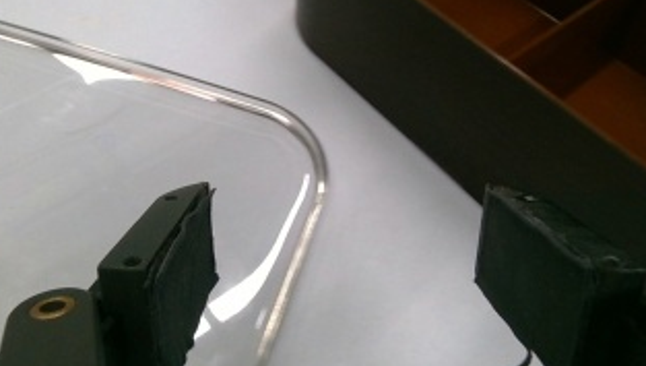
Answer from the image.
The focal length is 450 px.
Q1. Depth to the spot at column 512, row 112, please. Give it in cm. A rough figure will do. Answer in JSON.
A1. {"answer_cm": 15}

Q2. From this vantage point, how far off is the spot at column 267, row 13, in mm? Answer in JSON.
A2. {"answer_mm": 244}

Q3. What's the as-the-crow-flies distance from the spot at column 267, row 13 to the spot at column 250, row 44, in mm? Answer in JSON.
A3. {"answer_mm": 26}

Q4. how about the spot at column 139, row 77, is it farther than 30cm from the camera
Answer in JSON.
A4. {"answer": false}

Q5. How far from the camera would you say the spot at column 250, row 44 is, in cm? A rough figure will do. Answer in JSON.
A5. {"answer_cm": 23}

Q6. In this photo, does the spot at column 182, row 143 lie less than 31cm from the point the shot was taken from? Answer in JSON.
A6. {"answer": true}

